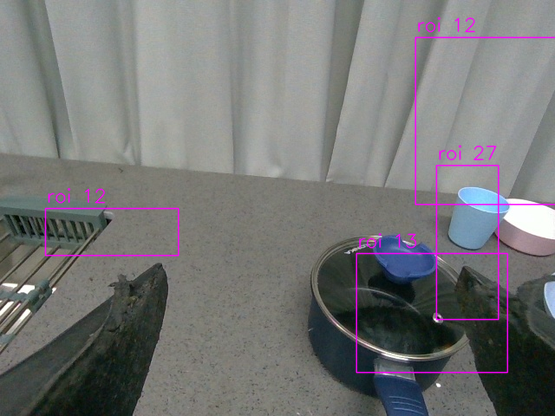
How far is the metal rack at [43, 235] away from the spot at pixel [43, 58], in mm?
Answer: 342 mm
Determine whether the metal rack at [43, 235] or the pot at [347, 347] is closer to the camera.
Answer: the pot
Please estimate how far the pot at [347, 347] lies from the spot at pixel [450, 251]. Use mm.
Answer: 338 mm
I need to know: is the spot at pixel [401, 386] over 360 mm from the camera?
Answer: no
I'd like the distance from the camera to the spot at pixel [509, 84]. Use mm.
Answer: 602 mm
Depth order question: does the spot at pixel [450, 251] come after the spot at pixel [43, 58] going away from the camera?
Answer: no
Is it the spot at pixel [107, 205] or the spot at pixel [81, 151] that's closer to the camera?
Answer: the spot at pixel [107, 205]
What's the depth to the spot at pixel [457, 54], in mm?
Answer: 575 mm
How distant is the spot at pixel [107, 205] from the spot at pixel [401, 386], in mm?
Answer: 552 mm
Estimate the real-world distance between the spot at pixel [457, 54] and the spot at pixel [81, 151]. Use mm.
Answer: 759 mm
